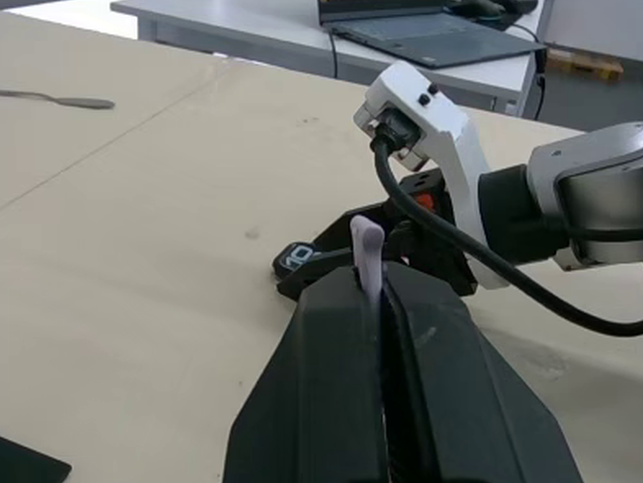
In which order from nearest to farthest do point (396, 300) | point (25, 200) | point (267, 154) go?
1. point (396, 300)
2. point (25, 200)
3. point (267, 154)

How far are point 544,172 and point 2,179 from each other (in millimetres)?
338

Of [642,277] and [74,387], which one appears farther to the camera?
[642,277]

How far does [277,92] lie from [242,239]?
11.33 inches

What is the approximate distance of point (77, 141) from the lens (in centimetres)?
48.3

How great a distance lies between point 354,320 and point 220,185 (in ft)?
1.26

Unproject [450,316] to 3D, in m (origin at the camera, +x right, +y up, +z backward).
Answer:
(0.015, -0.009, -0.078)

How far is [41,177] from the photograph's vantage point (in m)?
0.43

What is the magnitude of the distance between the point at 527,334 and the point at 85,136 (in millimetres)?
351

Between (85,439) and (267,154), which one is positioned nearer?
(85,439)

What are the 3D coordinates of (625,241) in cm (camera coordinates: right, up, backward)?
(13.0, 0.0, -27.3)

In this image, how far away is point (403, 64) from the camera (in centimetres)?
29.7

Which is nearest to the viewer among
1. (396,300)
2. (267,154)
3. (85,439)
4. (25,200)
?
(396,300)

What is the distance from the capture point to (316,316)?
0.253 feet

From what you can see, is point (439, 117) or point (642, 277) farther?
point (642, 277)

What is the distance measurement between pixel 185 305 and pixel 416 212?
0.437 ft

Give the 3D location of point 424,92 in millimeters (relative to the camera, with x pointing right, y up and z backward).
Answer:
(47, 69, -294)

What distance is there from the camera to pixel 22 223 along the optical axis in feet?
1.24

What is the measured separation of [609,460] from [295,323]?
256mm

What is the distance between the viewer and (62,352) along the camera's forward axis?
295mm

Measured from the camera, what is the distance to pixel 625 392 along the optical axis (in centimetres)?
31.9

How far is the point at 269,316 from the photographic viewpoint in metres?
0.33

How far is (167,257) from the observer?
1.205 feet
